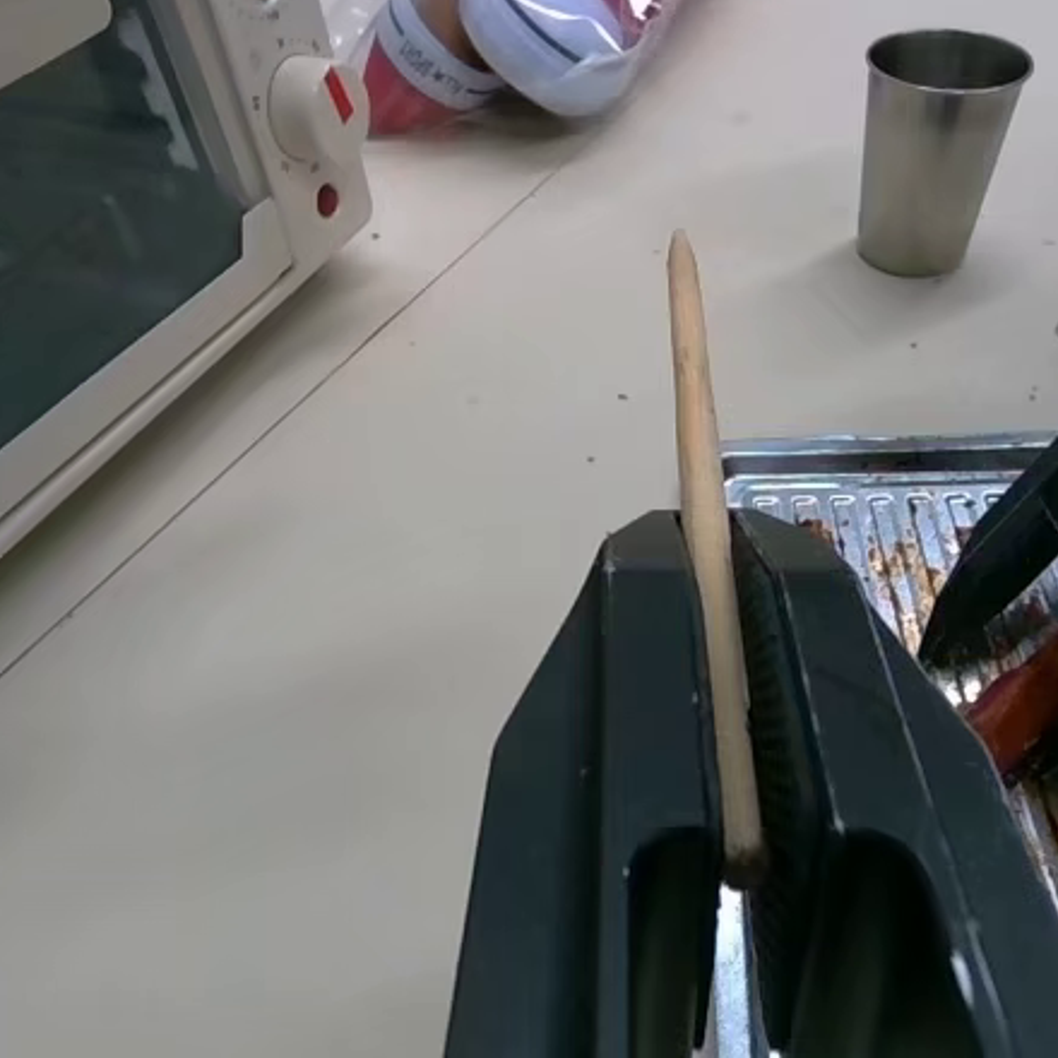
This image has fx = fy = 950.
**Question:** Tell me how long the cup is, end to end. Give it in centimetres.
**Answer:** Approx. 9.7 centimeters.

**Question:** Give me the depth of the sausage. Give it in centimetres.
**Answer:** Approx. 23.4 centimeters.

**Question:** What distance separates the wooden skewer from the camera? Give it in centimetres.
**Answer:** Approx. 9.5 centimeters.

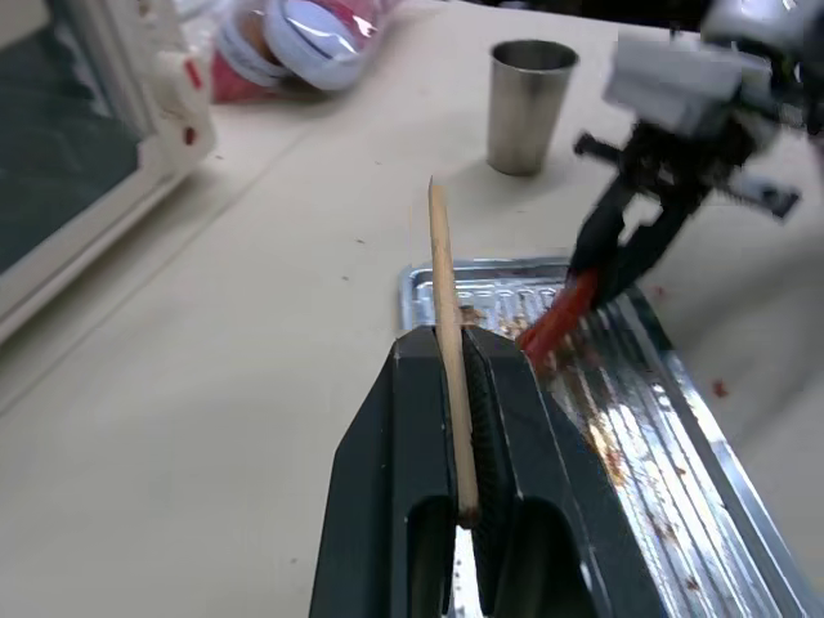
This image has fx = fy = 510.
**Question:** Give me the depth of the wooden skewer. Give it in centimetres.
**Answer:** Approx. 9.9 centimeters.

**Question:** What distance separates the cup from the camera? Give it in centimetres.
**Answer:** Approx. 34.4 centimeters.

